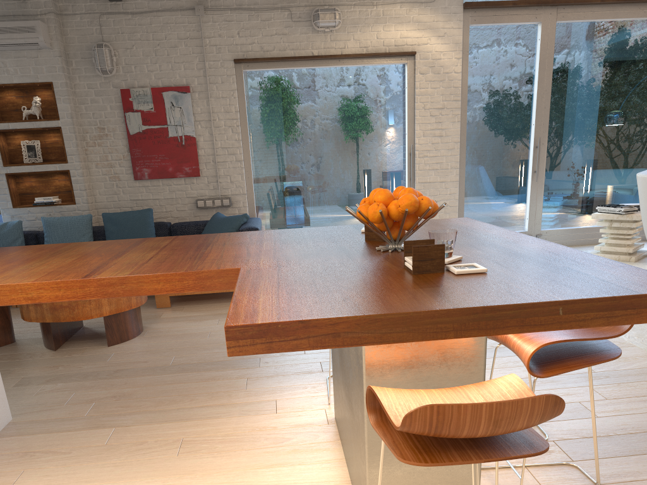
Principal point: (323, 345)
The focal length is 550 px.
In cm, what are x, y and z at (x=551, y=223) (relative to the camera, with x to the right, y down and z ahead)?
(291, -156, 703)

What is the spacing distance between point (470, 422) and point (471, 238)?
48.7 inches

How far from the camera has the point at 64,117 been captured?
5.89m

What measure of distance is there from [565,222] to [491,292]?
6451 mm

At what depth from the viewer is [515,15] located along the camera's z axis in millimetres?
6167

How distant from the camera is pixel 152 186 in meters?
6.35

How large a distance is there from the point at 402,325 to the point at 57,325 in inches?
143

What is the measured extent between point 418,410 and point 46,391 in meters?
2.90

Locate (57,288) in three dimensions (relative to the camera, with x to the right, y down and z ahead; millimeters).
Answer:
(-875, -187, 1811)

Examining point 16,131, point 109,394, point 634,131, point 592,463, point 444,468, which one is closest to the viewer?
point 444,468

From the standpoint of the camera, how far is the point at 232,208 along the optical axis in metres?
6.51

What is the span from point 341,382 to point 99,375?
1.96 meters

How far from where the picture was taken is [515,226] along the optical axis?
6996 mm

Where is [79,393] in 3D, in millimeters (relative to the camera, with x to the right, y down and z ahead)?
(-1446, 289, 3271)

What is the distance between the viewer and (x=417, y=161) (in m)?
6.53

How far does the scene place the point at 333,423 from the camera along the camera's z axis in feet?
8.98

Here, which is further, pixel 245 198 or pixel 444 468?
pixel 245 198

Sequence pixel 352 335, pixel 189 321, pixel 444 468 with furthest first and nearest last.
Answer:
pixel 189 321 > pixel 444 468 > pixel 352 335

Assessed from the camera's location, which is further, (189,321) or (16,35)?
(16,35)

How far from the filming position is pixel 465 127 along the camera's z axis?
6501mm

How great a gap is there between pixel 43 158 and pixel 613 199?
686cm

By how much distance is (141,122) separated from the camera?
20.0 feet

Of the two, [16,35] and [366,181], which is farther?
[366,181]
